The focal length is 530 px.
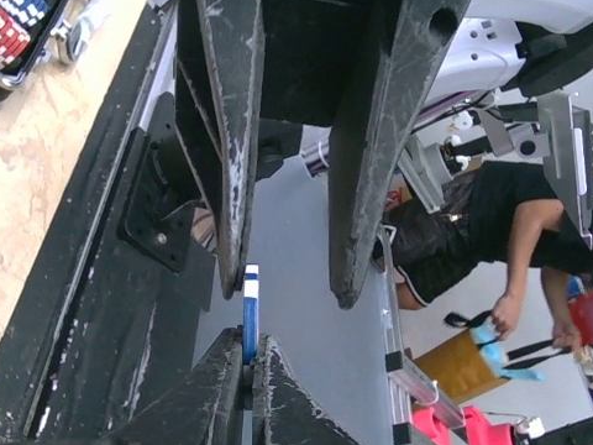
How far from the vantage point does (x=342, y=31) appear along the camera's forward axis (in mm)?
175

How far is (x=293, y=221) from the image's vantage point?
704 mm

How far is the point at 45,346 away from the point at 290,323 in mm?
311

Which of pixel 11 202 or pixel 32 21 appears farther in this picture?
pixel 32 21

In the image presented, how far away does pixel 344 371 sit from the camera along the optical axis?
26.50 inches

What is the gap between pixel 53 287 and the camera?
0.355 m

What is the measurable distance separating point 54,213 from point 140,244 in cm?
7.3

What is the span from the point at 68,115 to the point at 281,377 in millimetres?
396

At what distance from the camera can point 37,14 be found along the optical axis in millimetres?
380

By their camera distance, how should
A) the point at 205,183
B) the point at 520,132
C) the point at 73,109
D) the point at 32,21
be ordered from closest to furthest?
the point at 205,183 < the point at 32,21 < the point at 73,109 < the point at 520,132

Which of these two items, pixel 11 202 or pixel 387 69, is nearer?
pixel 387 69

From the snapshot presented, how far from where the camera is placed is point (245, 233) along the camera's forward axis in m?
0.140

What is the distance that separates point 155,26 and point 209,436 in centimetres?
61.4

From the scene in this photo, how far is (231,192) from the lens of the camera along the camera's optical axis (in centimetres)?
14.0

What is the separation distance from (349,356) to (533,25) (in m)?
0.450

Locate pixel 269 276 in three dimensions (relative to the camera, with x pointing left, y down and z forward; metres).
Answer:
(0.030, 0.061, 0.598)

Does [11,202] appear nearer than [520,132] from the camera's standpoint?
Yes

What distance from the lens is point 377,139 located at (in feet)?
0.475

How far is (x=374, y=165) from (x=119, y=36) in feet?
1.563

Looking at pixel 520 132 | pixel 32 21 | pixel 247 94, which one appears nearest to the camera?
pixel 247 94

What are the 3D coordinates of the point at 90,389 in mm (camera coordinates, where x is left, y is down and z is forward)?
(137, 112, 343)

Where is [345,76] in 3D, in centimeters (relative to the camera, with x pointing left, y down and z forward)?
(-1.7, -5.0, 18.6)

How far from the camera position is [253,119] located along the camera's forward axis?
5.58 inches
